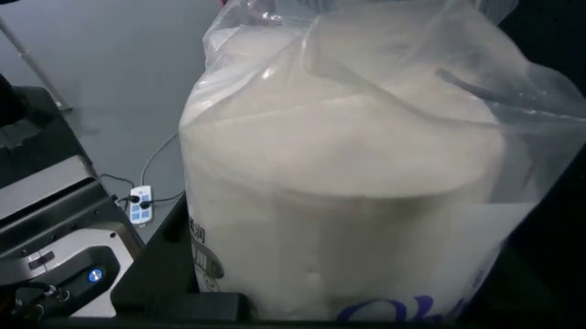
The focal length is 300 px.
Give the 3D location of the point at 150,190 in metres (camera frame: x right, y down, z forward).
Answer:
(-0.660, 0.118, 1.425)

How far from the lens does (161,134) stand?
157.8cm

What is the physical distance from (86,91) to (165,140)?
624mm

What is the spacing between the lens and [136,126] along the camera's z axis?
5.304 ft

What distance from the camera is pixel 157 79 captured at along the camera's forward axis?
69.12 inches

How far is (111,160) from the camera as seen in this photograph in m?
1.532

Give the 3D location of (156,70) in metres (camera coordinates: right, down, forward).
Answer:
(-0.793, -0.567, 1.779)

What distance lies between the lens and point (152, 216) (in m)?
1.354

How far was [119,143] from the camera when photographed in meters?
1.573

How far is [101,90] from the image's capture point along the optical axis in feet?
5.646

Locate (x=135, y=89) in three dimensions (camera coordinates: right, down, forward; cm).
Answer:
(-88.9, -44.3, 172.1)

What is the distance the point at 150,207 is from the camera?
138.2 centimetres

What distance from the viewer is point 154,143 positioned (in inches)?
61.22
